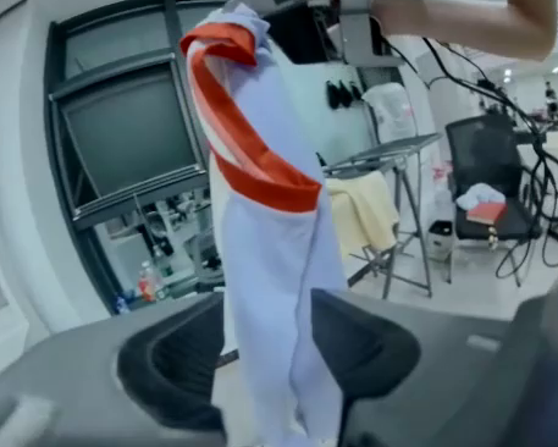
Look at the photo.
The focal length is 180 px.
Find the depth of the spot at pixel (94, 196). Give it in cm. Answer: approx. 90.7cm
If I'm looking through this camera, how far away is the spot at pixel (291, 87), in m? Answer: approx. 1.221m
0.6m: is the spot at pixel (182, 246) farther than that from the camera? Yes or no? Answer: yes
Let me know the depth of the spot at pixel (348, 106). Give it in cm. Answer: approx. 151.2cm
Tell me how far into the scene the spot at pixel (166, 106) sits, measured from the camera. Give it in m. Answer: approx. 0.916m
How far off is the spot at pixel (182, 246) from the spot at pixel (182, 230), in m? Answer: approx. 0.119m
